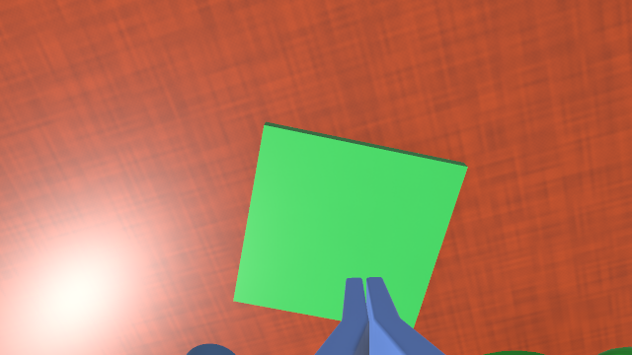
Prompt: What depth does the camera see the tile at (343, 222) at? In cm, please. Digits only.
Response: 16.7

Prompt: Based on this photo, what's the distance between pixel (425, 244) and the tile at (343, 222)? In cm, please. Digits only.
Response: 3.0

Prompt: So how far away from us is pixel (52, 262) in this picture? In cm, please. Digits only.
Response: 18.0

Prompt: What is the Euclidean distance between pixel (52, 262) and pixel (220, 42)? In cm, please. Digits only.
Response: 10.6

Prompt: Depth reading at pixel (437, 12)? In cm, please. Digits only.
Response: 14.7

Prompt: Need depth of pixel (220, 42) from the camera. In cm, please. Digits only.
Response: 15.2

